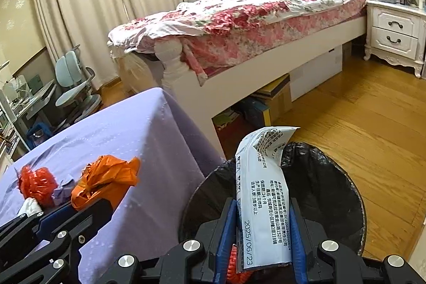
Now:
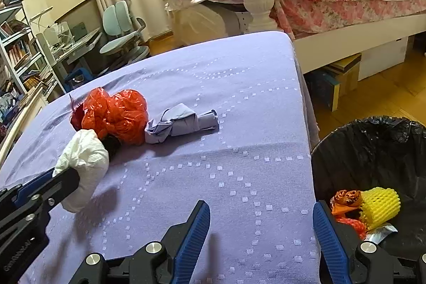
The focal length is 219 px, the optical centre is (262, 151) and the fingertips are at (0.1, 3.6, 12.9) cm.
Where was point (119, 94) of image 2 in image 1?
[35, 172]
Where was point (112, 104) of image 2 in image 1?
[31, 180]
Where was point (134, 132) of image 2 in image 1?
[46, 201]
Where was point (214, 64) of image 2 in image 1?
[103, 132]
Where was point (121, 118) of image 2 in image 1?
[36, 191]
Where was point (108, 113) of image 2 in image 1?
[30, 187]
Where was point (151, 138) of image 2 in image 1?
[58, 202]
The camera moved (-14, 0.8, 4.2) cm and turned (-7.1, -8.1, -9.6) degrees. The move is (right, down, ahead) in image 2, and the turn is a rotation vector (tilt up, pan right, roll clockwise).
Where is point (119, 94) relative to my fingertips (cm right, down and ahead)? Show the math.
Same point in image 1: (35, 172)
Lens distortion: too large to triangulate
Estimated depth ≈ 16.7 cm
Right of the camera ≈ -13.3 cm
Down from the camera ≈ -5.3 cm
From the fingertips = (right, down, depth) - fingertips = (-13.3, -5.3, 16.7) - (0.1, 3.6, 12.9) = (-13.4, -8.9, 3.8) cm
Between the fingers? no
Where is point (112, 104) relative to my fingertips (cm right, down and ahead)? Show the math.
Same point in image 1: (31, 180)
Lens distortion: too large to triangulate
Estimated depth ≈ 16.1 cm
Right of the camera ≈ -13.6 cm
Down from the camera ≈ -4.2 cm
From the fingertips = (right, down, depth) - fingertips = (-13.6, -4.2, 16.1) - (0.1, 3.6, 12.9) = (-13.7, -7.8, 3.2) cm
Between the fingers? no
